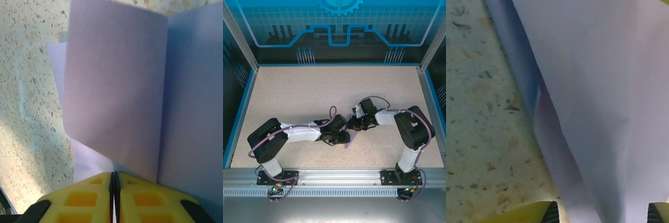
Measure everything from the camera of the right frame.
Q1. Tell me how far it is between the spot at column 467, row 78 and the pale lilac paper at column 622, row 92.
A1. Around 5 cm

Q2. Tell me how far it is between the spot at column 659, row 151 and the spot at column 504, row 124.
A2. Around 6 cm

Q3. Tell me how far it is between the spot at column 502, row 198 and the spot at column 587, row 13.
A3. Around 6 cm

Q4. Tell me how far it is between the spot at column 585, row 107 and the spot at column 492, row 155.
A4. Around 3 cm

